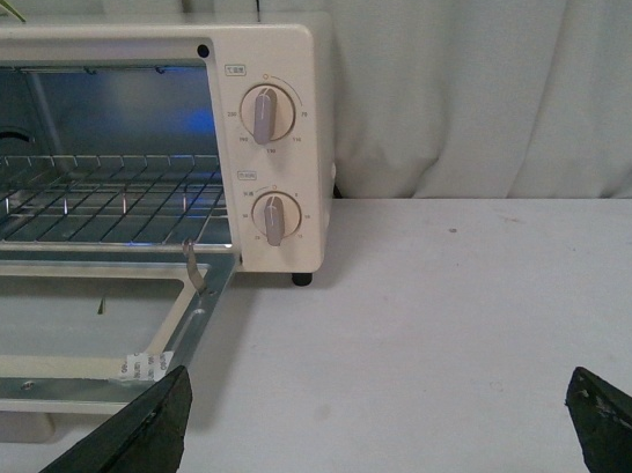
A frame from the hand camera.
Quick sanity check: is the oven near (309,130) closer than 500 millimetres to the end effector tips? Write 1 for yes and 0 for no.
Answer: 1
